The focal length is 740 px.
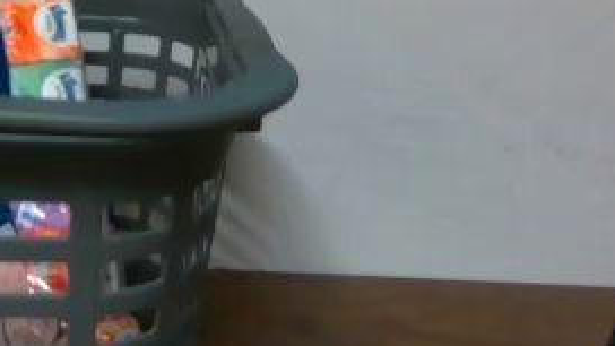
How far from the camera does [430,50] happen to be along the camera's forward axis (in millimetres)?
624

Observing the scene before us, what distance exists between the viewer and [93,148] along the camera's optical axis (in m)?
0.219

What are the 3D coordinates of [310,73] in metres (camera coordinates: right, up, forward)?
(0.001, 0.084, 0.619)

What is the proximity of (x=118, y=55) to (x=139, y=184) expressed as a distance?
0.258 m

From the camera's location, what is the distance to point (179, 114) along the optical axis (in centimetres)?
21.4

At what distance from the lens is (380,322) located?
2.086ft

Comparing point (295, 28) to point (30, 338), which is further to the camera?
point (295, 28)

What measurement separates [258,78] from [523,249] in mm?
513

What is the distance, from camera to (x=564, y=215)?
0.699 meters

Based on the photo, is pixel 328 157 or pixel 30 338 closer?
pixel 30 338

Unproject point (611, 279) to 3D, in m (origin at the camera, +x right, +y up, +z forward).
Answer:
(0.277, -0.096, 0.732)

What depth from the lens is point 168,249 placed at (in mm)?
257

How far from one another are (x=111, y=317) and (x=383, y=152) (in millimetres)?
390

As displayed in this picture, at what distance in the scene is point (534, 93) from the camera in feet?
2.130

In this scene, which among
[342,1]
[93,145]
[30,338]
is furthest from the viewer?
[342,1]

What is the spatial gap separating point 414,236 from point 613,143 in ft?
0.618

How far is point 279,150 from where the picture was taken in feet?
2.111

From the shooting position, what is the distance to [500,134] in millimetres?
661

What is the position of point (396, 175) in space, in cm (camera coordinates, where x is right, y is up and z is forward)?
(7.6, -0.1, 66.6)

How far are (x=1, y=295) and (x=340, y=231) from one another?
45.5 centimetres

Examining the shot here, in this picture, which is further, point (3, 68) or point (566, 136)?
point (566, 136)

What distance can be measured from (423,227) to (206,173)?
46.2cm

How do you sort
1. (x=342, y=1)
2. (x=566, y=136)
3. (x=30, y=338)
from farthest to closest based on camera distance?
(x=566, y=136) > (x=342, y=1) > (x=30, y=338)
